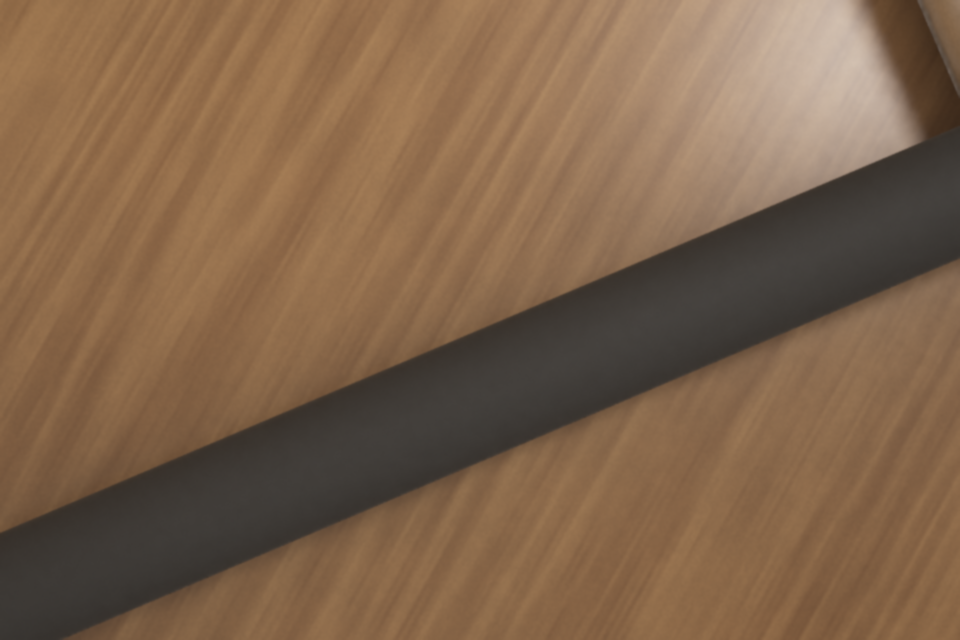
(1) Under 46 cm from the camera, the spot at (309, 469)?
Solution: yes
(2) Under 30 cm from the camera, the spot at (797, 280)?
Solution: yes
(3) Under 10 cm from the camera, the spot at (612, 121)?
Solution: no
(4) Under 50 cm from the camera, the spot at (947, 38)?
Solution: yes
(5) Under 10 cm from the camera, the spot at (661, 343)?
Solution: no
